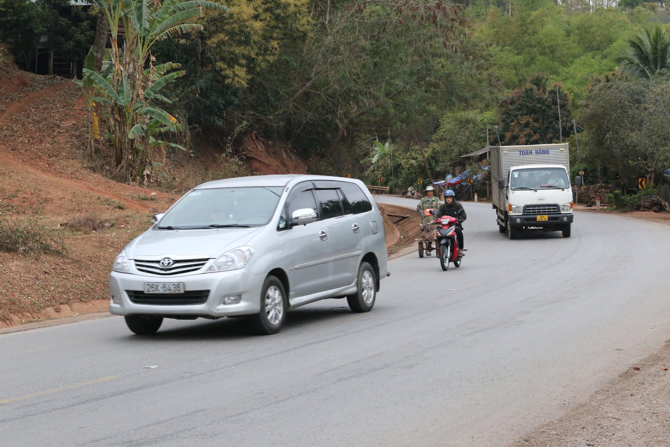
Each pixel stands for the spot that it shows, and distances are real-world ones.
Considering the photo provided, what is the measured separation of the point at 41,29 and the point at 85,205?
2226cm

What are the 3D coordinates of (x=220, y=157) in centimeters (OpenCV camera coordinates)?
(-567, -328, 3762)

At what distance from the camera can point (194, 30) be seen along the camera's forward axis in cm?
2995

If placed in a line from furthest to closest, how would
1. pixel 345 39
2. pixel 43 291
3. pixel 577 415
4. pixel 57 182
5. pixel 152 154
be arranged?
pixel 345 39 → pixel 152 154 → pixel 57 182 → pixel 43 291 → pixel 577 415

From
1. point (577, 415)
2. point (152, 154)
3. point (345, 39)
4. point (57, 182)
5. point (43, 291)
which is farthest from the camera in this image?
point (345, 39)

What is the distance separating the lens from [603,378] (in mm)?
6715

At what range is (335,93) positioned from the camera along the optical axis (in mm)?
39375

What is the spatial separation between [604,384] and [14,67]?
125 feet

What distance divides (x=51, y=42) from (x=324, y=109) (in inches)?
610

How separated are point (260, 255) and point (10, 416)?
359 centimetres

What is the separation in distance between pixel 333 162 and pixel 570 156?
59.2 feet

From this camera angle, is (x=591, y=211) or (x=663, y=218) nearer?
(x=663, y=218)

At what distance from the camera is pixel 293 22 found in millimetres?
34781

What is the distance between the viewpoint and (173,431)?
516cm

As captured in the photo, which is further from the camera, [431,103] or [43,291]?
[431,103]

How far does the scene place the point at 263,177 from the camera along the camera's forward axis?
10.3 m

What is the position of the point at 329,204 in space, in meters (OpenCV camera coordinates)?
(-0.08, -0.26, 10.52)

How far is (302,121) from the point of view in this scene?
41062 mm

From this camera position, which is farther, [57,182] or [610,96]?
[610,96]

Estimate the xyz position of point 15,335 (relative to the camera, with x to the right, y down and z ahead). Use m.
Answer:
(-4.12, 1.45, 9.80)

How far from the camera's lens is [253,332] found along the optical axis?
8984mm

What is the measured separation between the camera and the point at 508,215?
80.3ft

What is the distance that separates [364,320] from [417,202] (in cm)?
5026
